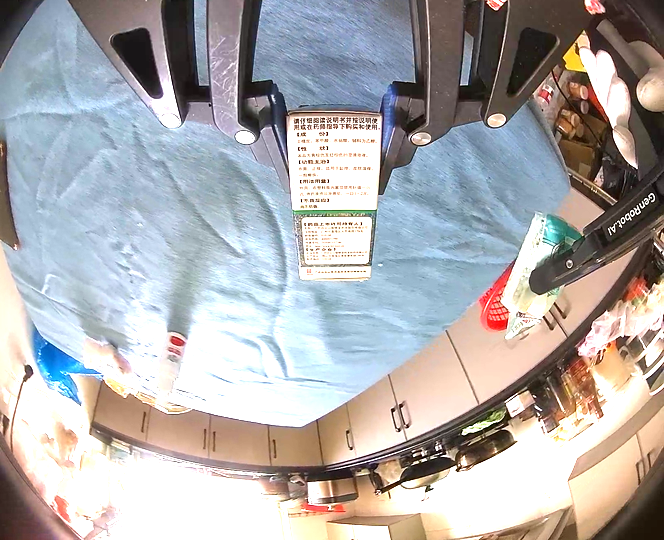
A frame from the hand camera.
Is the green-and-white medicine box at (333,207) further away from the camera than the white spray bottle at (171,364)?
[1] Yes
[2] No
2
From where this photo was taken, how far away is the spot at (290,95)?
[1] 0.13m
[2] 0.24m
1
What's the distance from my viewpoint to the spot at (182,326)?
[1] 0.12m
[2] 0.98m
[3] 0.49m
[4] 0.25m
4
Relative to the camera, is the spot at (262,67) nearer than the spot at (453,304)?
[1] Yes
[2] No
1
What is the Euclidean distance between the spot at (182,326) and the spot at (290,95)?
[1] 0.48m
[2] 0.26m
2
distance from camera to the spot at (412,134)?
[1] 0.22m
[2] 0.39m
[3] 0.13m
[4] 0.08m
4
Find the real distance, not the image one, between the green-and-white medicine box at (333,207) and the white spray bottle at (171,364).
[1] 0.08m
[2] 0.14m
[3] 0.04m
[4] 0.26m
4
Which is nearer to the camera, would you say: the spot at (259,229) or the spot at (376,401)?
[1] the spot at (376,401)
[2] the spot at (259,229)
2
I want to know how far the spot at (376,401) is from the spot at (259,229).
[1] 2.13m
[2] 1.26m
2
